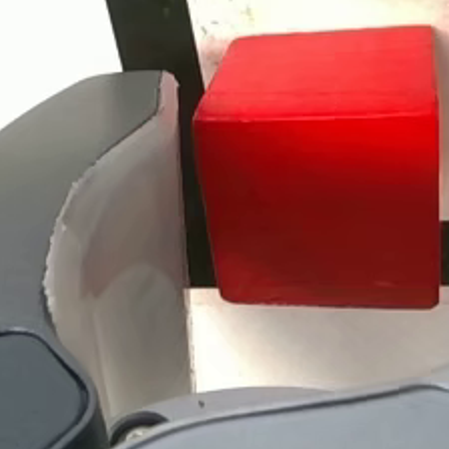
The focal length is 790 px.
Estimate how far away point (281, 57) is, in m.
0.15
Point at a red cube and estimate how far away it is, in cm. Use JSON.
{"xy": [315, 123], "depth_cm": 12.4}
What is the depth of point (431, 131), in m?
0.12
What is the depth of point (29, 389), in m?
0.07
